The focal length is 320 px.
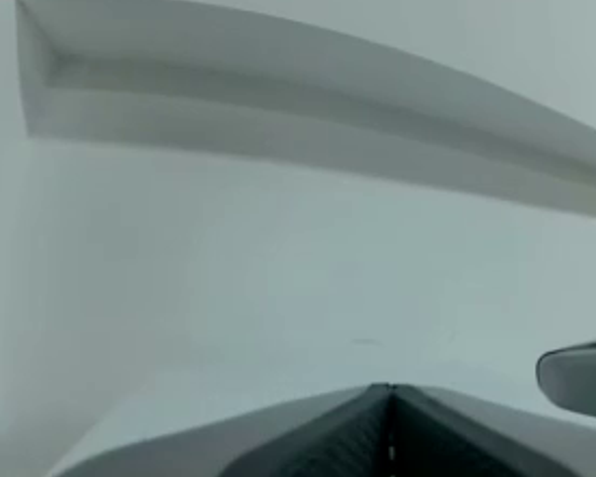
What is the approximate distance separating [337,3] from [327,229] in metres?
0.352

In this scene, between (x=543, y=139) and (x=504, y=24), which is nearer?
(x=504, y=24)

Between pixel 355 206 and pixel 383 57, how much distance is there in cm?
24.9

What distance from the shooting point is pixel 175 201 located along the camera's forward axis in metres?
0.508

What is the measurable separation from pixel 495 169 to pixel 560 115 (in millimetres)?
184

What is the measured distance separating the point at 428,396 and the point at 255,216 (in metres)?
0.450

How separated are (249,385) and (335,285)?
0.660 ft

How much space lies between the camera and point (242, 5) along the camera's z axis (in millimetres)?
397

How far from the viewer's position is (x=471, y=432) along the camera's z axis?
0.067 meters

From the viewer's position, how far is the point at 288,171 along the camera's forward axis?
54.1 centimetres

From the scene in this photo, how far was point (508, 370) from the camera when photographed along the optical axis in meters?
0.543

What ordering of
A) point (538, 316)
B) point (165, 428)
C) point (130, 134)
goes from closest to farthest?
point (165, 428) → point (130, 134) → point (538, 316)

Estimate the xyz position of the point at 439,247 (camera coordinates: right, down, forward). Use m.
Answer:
(0.258, 0.017, 0.561)

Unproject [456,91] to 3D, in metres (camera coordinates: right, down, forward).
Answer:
(0.270, -0.267, 0.499)

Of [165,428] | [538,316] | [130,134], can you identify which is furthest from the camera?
[538,316]

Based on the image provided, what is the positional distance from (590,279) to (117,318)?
3.343 feet

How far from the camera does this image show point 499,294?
56.6 cm

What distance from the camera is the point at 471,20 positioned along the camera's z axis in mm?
464

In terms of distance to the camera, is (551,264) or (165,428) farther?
(551,264)

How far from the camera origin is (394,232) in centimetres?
55.3

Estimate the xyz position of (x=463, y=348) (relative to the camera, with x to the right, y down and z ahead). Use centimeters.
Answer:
(29.7, 21.2, 53.6)

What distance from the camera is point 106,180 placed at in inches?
19.58
